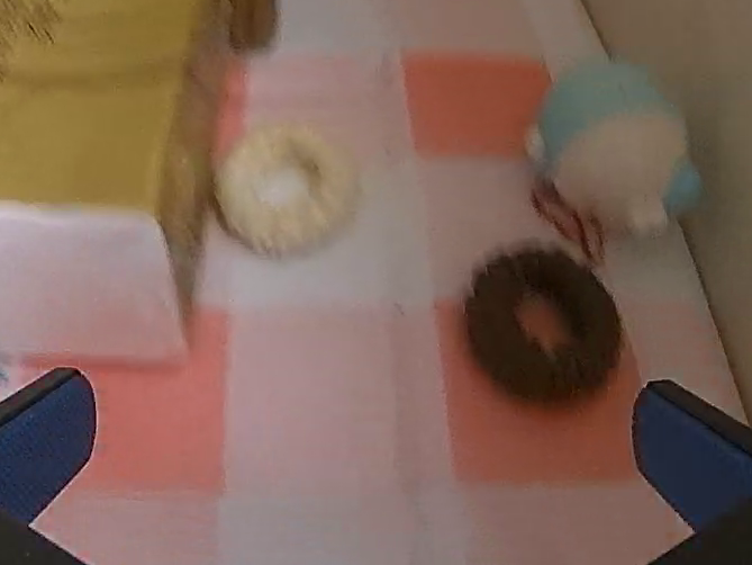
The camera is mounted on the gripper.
### If I drag the brown scrunchie at (542, 373) straight toward the cream scrunchie at (280, 225), which way does it move in the image, right or left?
left

### In a horizontally mirrored copy of this shot, the cream scrunchie at (280, 225) sits on which side of the brown scrunchie at (542, 373), left or right?
right

### Does a band rising from the image's bottom edge touch the cream scrunchie at (280, 225) before it touches the brown scrunchie at (542, 373)?
no

